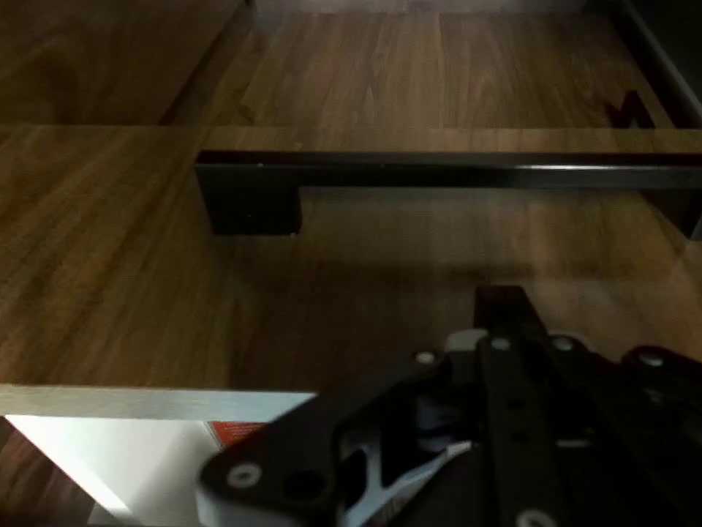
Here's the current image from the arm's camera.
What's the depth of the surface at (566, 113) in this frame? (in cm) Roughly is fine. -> 60 cm.
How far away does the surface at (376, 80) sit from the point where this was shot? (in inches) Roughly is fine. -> 26 in.
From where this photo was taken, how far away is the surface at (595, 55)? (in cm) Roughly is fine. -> 71 cm.
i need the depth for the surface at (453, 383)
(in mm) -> 120 mm.
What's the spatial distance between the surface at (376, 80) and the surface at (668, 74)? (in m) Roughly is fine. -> 0.35 m.
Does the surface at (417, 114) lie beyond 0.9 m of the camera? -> No.
